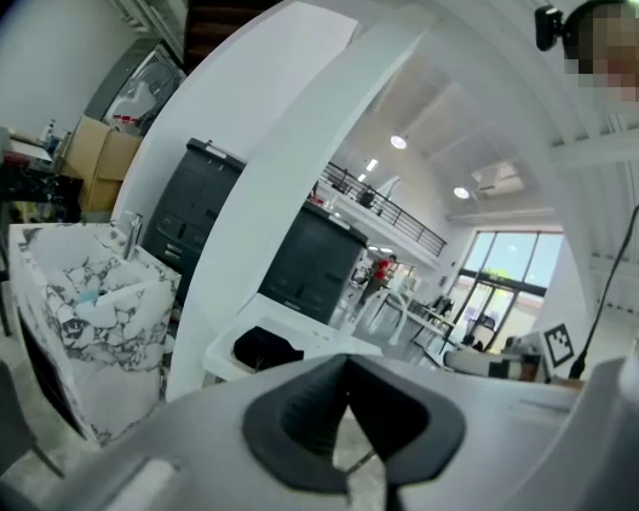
The nearer to the camera, of the bag near 266,346 and the spot at 410,229, is the bag near 266,346.
Of the spot at 322,321 and the spot at 459,173, the camera is farther from the spot at 459,173.
The straight-line distance between the spot at 300,181 and the bag near 266,346 is 1.8 feet.
The range from the camera to the spot at 300,181 is 2.0 feet.
Straight-line distance, the spot at 322,321 to the spot at 461,199: 22.7 feet.
The distance from the spot at 410,229 to the spot at 459,173 is 8.2 feet.
The picture puts the spot at 485,263 at a depth of 14.6 feet.
Looking through the camera, the spot at 419,179 is about 18.0 feet away.
